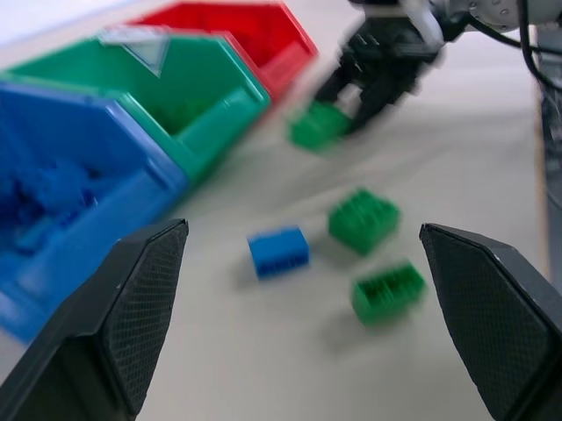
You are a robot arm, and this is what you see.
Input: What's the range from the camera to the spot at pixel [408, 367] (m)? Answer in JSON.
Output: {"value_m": 0.154}
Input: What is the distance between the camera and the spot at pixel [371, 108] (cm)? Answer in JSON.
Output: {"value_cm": 27.6}
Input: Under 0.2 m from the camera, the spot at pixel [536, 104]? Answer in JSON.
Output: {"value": false}
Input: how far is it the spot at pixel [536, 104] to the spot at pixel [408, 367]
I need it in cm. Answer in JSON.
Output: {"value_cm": 29.8}
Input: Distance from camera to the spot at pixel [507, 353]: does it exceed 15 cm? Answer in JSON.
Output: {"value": false}
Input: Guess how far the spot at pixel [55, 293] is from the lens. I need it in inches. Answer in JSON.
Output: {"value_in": 6.2}
